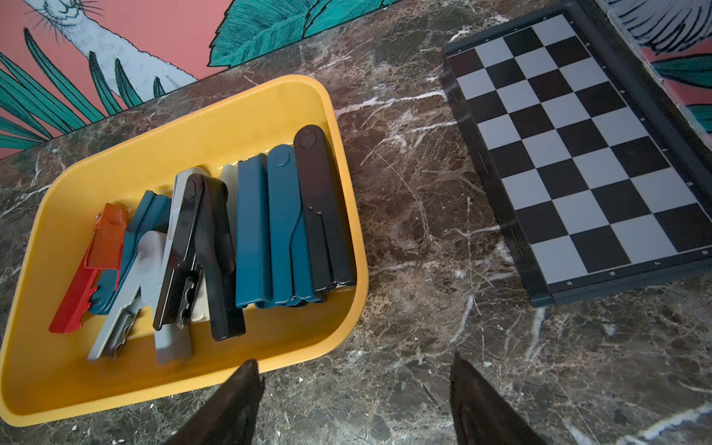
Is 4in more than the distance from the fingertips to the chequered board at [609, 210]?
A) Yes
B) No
B)
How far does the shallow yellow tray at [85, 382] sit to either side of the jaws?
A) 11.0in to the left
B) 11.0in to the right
A)
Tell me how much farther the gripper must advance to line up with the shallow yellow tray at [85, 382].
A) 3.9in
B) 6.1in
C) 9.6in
A)
